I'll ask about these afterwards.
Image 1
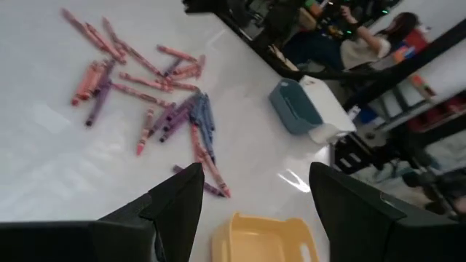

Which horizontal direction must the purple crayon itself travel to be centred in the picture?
Right
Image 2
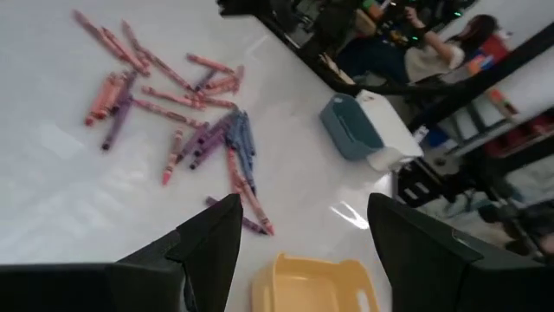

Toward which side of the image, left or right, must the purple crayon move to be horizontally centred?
Right
